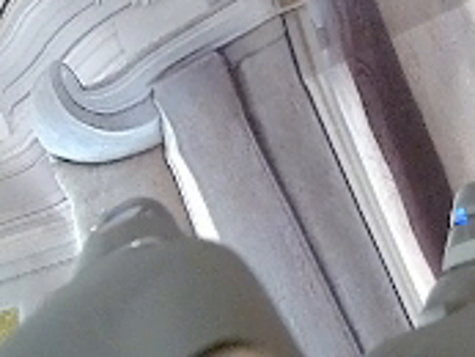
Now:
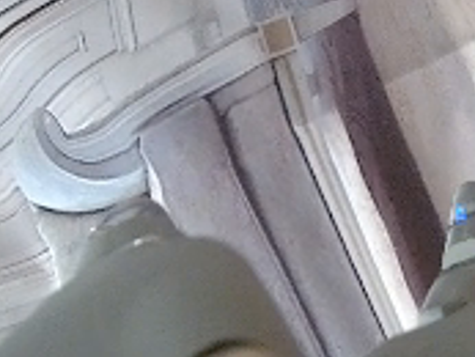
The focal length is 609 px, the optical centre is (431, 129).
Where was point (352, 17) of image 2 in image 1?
out of view
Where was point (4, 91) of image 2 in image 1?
[21, 45]
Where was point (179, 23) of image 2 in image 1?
out of view
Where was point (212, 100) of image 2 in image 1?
[224, 53]
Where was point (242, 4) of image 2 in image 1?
out of view
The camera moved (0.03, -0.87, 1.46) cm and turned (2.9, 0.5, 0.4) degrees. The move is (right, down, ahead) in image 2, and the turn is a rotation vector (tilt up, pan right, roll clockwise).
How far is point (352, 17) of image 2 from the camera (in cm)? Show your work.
Same point in image 1: out of view, so can't triangulate
Estimated depth: about 42.5 cm
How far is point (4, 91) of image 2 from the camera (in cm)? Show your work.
Same point in image 1: (21, 45)
Lens distortion: small, but non-square pixels can throw off triangulation
Estimated depth: about 51.5 cm
